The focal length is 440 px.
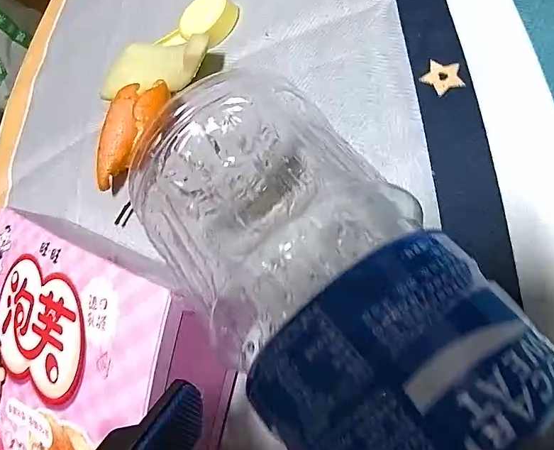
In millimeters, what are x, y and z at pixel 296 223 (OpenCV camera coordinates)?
(4, 0, 99)

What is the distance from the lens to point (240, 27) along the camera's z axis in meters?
0.20

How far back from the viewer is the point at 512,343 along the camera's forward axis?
2.67 inches

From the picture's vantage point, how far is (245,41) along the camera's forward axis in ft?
0.65

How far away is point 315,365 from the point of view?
0.08 m

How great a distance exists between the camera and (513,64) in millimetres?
131

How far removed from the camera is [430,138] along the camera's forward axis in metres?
0.14

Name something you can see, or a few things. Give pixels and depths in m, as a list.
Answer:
- blue label (386, 365): 0.070 m

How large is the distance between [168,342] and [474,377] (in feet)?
0.28

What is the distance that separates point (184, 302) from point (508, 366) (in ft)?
0.29

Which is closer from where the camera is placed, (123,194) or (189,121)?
(189,121)

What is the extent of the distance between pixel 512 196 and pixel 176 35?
19.7cm

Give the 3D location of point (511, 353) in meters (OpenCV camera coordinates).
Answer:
(0.041, 0.023, 0.067)

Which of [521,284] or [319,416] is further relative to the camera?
[521,284]

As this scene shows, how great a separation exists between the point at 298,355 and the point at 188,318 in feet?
0.18

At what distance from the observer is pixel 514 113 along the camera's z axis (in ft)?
0.42

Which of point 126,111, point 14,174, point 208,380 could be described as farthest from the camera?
point 14,174

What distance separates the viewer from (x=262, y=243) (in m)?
0.10
